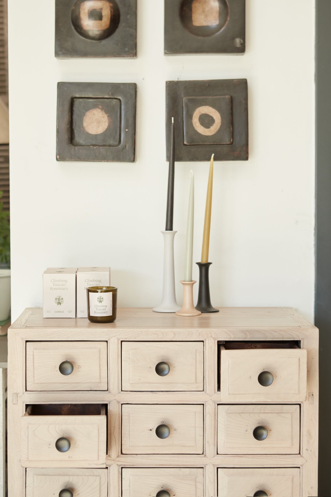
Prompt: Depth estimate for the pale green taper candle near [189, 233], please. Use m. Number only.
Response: 1.29

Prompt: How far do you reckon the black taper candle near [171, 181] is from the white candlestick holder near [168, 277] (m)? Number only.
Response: 0.20

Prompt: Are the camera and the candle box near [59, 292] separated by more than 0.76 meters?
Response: Yep.

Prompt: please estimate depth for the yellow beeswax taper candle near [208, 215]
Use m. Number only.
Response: 1.29

